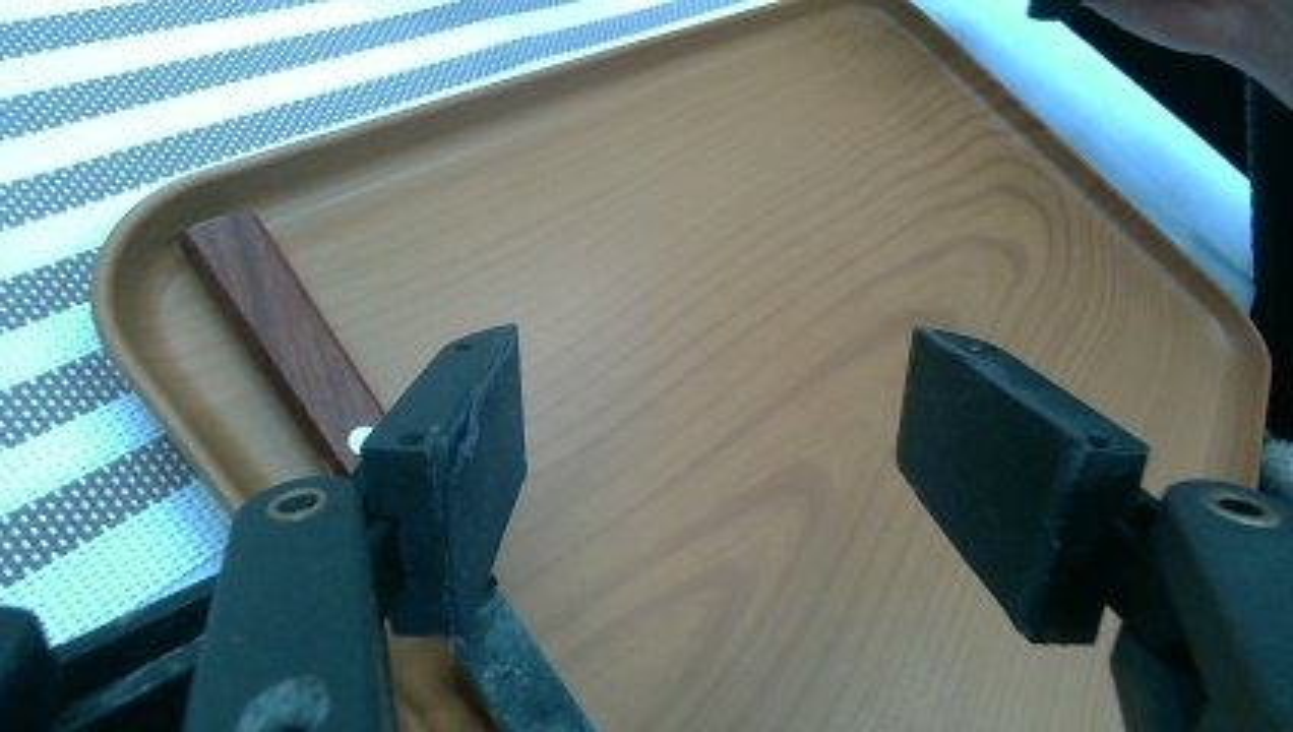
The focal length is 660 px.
Let me know whether the dark wooden handle exceeds 1 inch in width. Answer: No.
Roughly how far is the dark wooden handle at (230, 248) from the wooden tray at (766, 190) in the actual scene, in inches? A rough figure will do. Spell it out. Answer: Seven inches.
